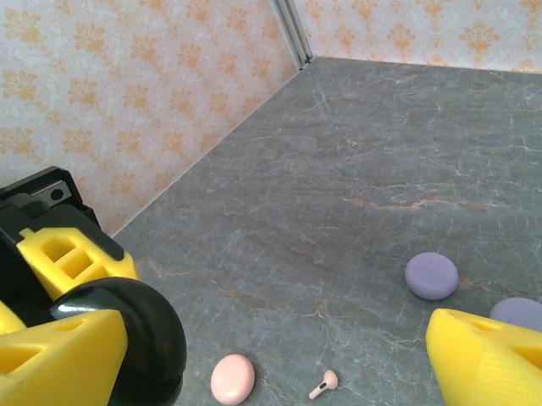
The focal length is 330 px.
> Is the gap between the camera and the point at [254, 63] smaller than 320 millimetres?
No.
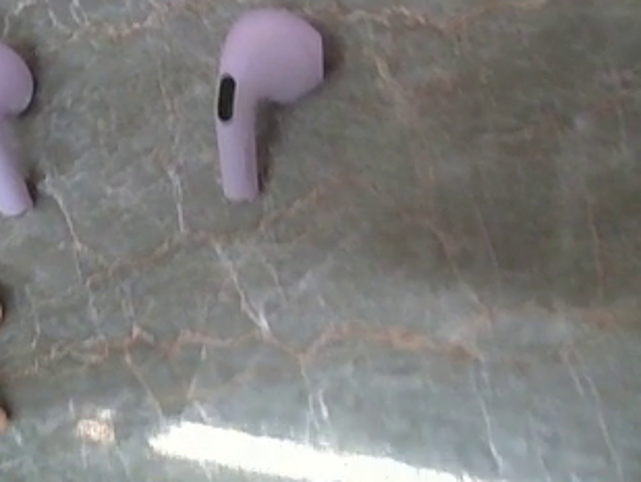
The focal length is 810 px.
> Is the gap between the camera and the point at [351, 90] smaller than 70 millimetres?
No.
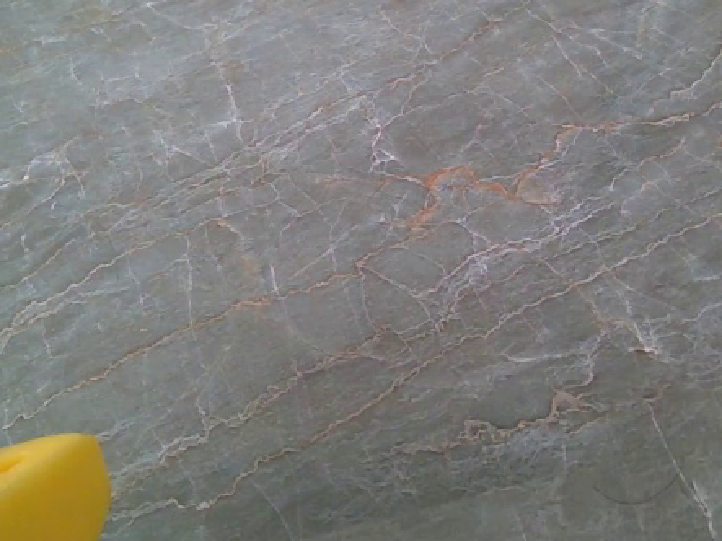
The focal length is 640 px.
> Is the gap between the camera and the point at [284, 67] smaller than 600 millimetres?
Yes.
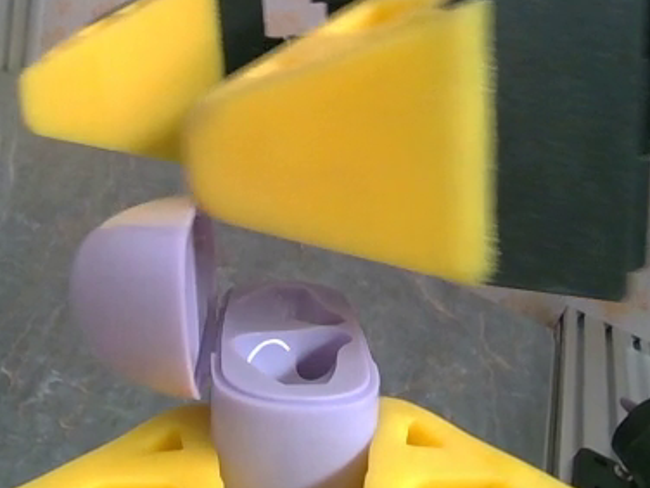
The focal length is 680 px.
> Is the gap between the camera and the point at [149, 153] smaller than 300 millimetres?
Yes.
